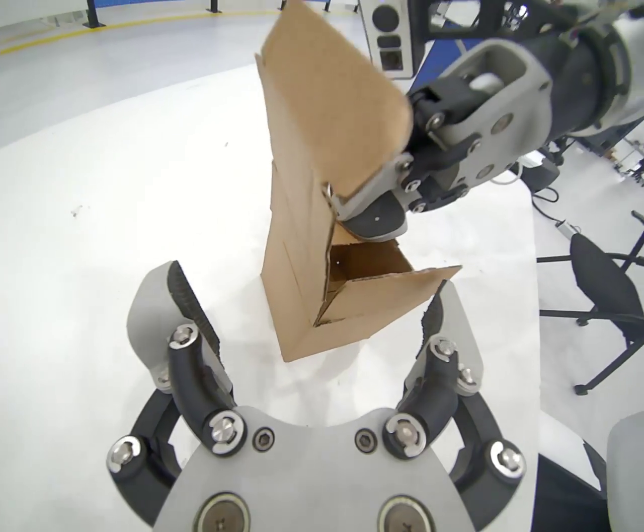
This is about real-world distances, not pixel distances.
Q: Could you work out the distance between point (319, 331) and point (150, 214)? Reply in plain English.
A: Approximately 0.196 metres.
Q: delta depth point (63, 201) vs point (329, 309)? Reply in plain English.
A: 0.094 metres more distance.
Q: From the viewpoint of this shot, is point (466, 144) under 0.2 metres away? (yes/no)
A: Yes.
